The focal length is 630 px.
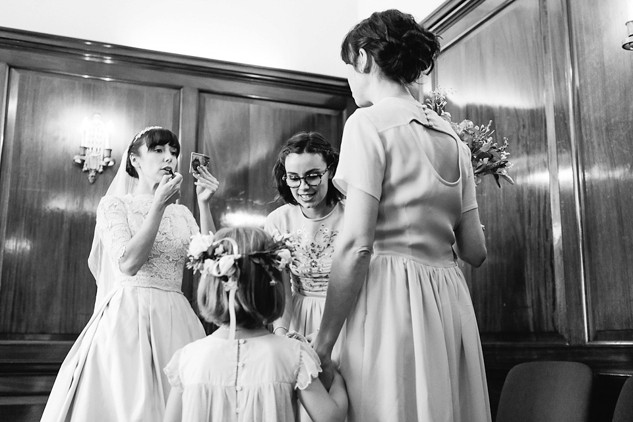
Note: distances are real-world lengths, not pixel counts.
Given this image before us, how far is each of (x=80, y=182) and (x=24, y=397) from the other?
1397 mm

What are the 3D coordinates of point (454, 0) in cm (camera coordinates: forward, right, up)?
(388, 86, 131)

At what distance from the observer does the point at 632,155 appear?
8.50 ft

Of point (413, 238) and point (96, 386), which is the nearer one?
point (413, 238)

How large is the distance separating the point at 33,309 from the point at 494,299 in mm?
2820

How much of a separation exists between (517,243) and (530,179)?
0.34 meters

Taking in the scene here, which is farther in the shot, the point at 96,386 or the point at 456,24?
the point at 456,24

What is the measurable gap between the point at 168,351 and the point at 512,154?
2.01 meters

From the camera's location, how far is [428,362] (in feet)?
5.38

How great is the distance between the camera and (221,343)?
5.56 ft

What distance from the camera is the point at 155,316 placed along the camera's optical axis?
2822 millimetres

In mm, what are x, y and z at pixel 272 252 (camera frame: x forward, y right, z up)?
(1713, -120, -113)

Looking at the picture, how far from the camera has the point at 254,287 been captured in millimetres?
1681

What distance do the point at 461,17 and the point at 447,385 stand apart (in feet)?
9.29

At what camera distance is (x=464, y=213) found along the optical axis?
76.8 inches

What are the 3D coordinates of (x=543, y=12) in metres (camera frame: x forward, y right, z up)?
(3.18, 1.15, 1.01)

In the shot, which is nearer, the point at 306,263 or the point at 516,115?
the point at 306,263

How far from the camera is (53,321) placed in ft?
13.1

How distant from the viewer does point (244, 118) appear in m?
4.71

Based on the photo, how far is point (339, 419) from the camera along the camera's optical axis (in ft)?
5.30

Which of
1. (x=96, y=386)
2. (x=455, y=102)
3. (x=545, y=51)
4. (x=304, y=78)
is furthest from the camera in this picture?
(x=304, y=78)

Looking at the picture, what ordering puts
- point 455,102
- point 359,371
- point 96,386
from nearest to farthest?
point 359,371 → point 96,386 → point 455,102

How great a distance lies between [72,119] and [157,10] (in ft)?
3.40
